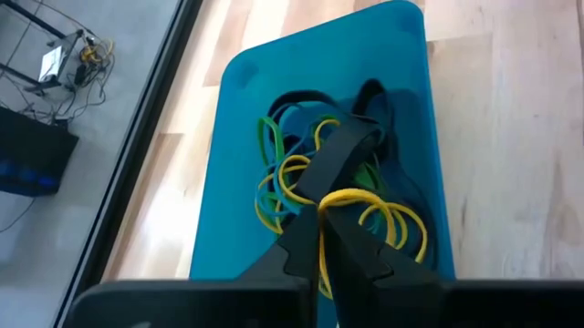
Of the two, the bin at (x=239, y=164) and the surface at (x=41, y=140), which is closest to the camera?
The bin at (x=239, y=164), it seems.

